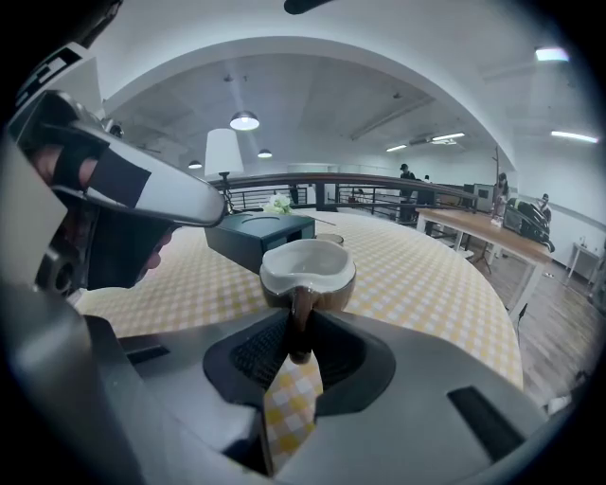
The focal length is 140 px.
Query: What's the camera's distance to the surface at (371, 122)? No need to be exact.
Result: About 3494 millimetres from the camera.
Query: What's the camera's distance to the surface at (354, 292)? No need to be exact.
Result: About 178 millimetres from the camera.
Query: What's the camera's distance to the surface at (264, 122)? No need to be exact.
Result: About 3490 millimetres from the camera.
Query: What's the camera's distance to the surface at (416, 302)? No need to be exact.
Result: About 146 millimetres from the camera.
